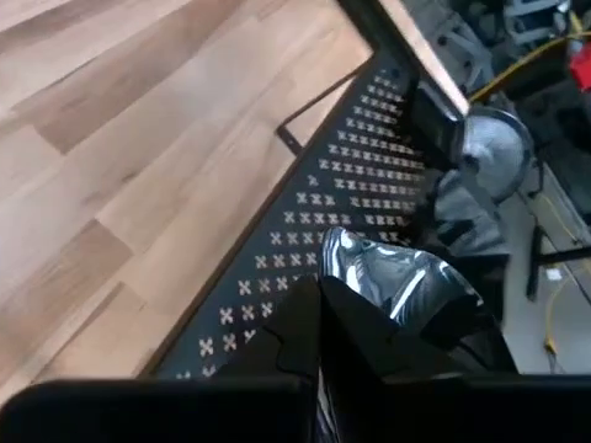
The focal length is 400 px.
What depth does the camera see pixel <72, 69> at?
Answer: The camera is 11.6 in from pixel <72, 69>.
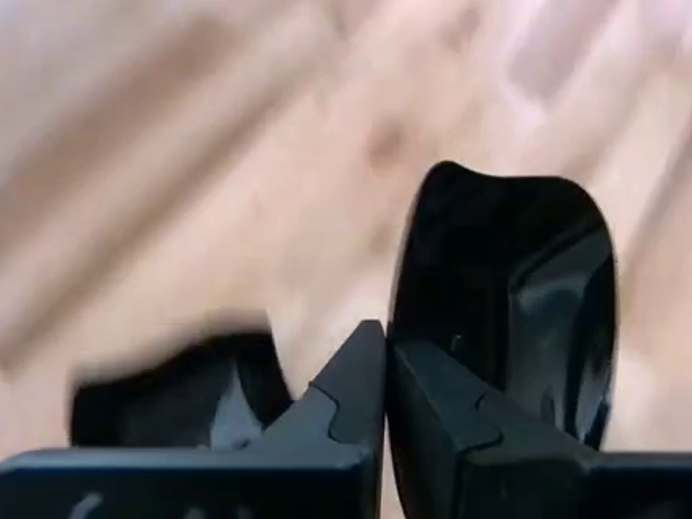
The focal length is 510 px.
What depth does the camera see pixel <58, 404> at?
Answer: The camera is 9.0 in from pixel <58, 404>.
